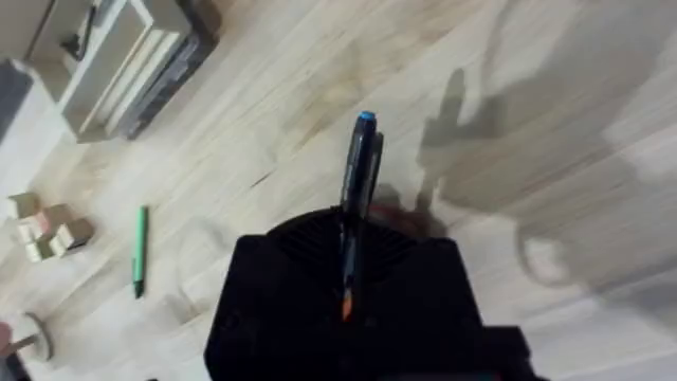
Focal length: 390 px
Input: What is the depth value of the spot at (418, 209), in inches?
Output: Estimated at 13.2 inches.
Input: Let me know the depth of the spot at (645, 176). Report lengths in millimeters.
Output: It's roughly 259 millimeters from the lens.
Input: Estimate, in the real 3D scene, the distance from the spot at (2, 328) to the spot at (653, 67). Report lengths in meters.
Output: Just about 1.092 meters.
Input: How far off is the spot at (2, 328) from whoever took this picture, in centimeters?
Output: The depth is 77.7 centimeters.
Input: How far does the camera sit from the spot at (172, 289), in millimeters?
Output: Roughly 518 millimeters from the viewpoint.
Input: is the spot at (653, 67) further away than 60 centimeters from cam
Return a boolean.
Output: False
